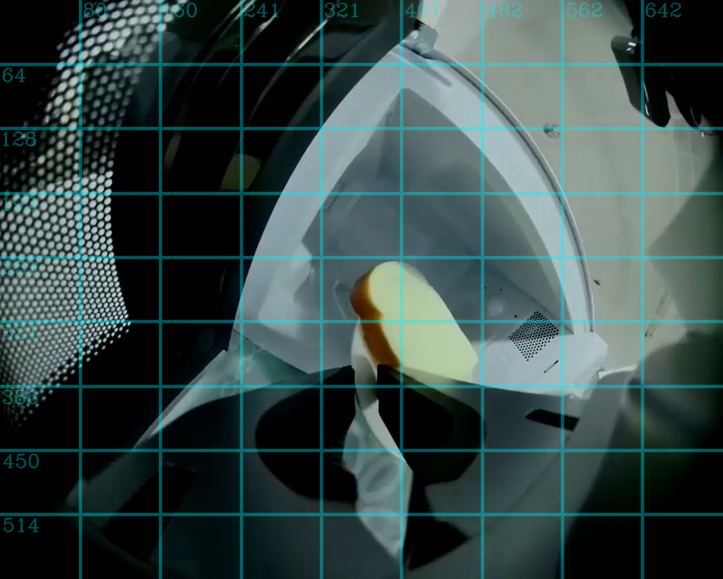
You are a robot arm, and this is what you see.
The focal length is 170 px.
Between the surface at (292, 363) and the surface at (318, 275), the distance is 11 centimeters.
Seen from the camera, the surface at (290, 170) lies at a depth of 6 centimeters.
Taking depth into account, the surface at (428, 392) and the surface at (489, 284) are 30 centimeters apart.
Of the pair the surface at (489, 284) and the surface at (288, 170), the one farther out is the surface at (489, 284).
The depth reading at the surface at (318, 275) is 22 centimeters.
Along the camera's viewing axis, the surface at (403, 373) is 8 centimeters out.
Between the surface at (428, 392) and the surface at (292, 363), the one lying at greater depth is the surface at (292, 363).
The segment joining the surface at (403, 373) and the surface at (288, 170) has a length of 11 centimeters.
